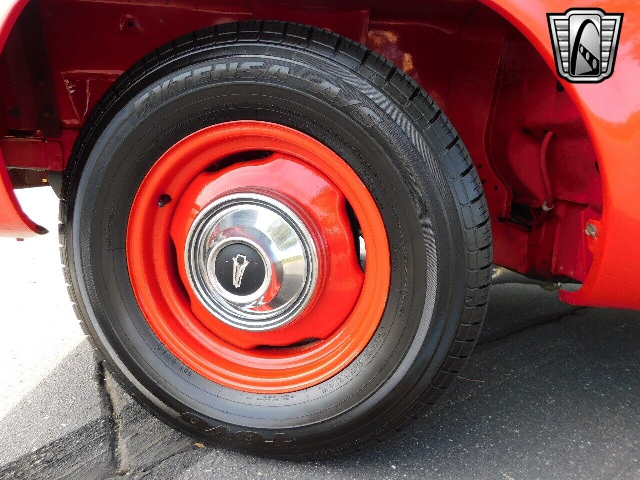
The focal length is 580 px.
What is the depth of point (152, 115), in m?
0.823
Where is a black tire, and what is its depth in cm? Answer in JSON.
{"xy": [380, 159], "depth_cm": 78.8}
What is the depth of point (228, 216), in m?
0.885
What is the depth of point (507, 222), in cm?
104.0
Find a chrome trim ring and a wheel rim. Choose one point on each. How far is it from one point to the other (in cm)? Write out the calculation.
Chrome trim ring: pixel (269, 248), depth ≈ 86.7 cm
Wheel rim: pixel (257, 257), depth ≈ 86.7 cm
Gap in the image plane ≈ 2.3 cm
Depth gap = 86.7 - 86.7 = 0.0 cm
Total distance = √(gap in the image plane² + depth gap²) = √(2.3² + 0.0²) = 2.3 cm
